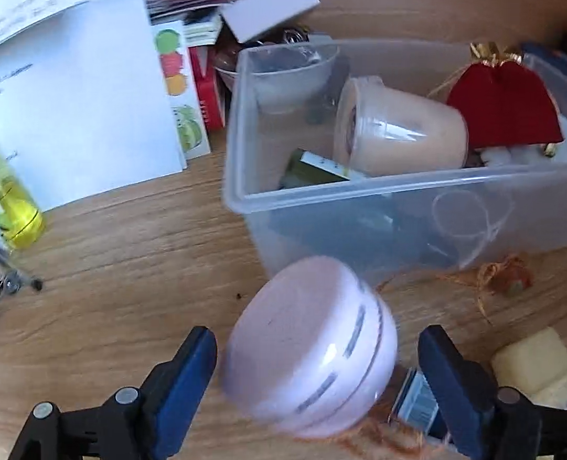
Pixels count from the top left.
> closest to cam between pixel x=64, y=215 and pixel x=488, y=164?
Pixel x=488, y=164.
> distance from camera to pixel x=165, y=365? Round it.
9 centimetres.
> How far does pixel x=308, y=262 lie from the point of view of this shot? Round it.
11 centimetres.
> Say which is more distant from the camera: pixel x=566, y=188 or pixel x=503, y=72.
Pixel x=503, y=72.
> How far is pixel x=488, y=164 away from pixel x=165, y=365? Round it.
20 centimetres.
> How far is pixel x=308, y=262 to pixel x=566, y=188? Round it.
12 centimetres.
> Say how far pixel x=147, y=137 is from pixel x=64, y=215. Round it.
10 centimetres.
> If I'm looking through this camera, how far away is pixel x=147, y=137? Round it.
21 centimetres.
